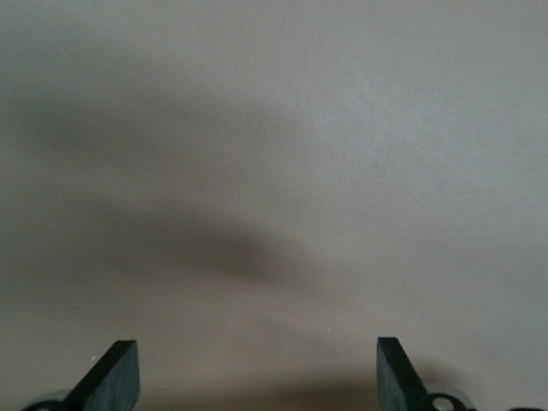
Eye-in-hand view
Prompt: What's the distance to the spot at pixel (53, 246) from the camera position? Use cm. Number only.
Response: 22.0

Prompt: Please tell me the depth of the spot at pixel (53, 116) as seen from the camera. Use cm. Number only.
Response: 20.4

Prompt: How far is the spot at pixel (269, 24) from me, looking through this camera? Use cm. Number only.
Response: 19.7

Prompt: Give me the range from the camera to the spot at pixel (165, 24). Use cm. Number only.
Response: 19.6

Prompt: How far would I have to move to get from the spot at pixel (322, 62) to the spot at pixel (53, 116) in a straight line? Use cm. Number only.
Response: 13.4

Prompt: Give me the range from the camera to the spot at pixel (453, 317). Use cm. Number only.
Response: 23.7

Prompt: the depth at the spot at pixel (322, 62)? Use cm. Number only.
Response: 20.2

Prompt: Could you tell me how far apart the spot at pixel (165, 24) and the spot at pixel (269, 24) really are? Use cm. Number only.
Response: 5.0

